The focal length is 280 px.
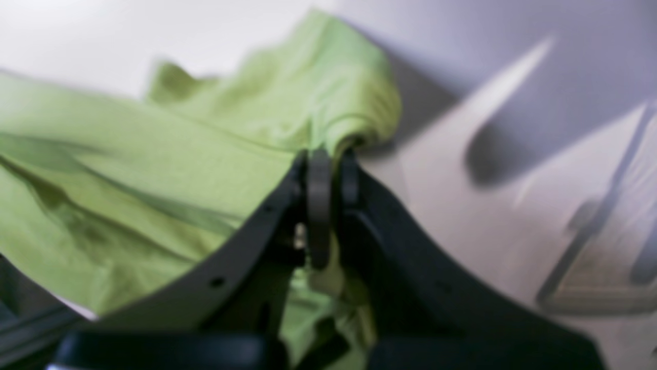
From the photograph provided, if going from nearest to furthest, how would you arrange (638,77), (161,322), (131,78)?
(161,322)
(638,77)
(131,78)

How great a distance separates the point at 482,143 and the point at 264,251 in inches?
5.99

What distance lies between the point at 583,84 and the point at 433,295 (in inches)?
7.01

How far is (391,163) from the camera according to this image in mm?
179

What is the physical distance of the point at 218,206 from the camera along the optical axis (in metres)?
0.17

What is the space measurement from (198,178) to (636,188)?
25.5 centimetres

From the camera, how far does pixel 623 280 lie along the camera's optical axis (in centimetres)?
15.8

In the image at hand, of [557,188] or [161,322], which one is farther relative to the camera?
[557,188]

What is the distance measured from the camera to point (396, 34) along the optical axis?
174 millimetres

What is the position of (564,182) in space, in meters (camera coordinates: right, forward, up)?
(0.135, 0.161, 0.002)

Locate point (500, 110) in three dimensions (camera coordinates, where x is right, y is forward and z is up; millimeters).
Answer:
(101, 165, 44)

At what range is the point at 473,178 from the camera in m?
0.17

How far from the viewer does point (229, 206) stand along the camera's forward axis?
173 mm

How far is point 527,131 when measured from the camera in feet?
0.54

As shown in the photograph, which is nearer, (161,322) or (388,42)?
(161,322)

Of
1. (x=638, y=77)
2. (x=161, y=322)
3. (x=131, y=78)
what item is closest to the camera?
(x=161, y=322)

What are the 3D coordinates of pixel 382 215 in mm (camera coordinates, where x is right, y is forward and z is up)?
(15, 81, -8)

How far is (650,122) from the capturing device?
0.495 feet

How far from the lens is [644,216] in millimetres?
154

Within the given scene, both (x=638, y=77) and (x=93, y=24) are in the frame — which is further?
(x=93, y=24)

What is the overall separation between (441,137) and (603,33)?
0.10 m

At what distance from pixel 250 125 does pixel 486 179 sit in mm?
146
